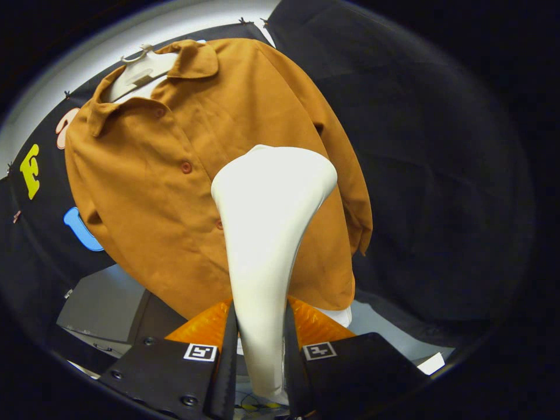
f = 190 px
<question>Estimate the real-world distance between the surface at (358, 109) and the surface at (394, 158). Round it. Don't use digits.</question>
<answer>ten inches</answer>
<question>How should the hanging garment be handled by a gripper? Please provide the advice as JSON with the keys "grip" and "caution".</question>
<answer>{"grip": "Pinch a fold of the fabric gently.", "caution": "Avoid pulling on the buttons or dislodging the garment from its hanger."}</answer>
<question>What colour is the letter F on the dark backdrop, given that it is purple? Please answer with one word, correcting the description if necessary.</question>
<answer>Yellow</answer>
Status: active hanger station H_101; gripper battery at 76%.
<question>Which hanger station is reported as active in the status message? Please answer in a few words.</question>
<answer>Hanger station H_101</answer>
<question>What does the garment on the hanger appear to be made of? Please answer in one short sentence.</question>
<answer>The garment appears to be made of woven fabric.</answer>
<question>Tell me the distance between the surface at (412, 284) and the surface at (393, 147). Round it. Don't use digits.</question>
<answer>twenty-eight inches</answer>
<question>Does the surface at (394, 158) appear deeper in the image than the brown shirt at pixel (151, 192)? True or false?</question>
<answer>true</answer>
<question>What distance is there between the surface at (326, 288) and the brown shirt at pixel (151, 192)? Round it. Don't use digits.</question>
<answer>fourteen inches</answer>
